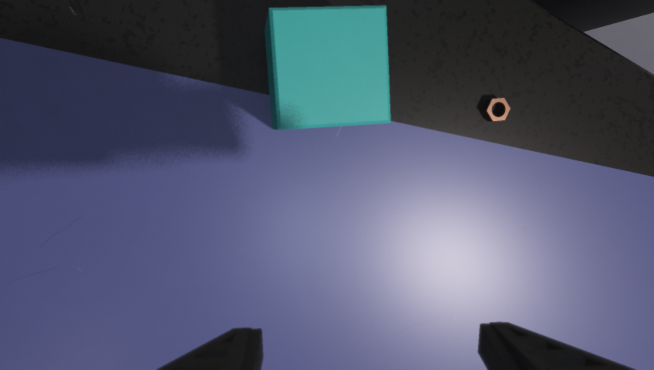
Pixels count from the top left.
### the cube at column 328, row 66 or the nut at column 502, row 108 nearer to camera
cube

### What's the as-the-crow-flies distance from the cube at column 328, row 66 to the nut at column 502, row 108 (meters)?
0.093

### Please report the distance between the lens and the surface at column 221, row 236. (in meters)
0.195

### Which one's nearer, the surface at column 73, row 118 or the surface at column 421, row 297?
surface at column 73, row 118

### If I'm looking through this camera, how far away is the surface at column 288, row 8 (meters)?
0.151

### Which one is closer to the lens, the surface at column 573, row 297 or the surface at column 111, row 35, in this image?
surface at column 111, row 35

### I'm wondering how far the surface at column 573, row 297 is from the surface at column 288, row 8. (in meters)
0.189

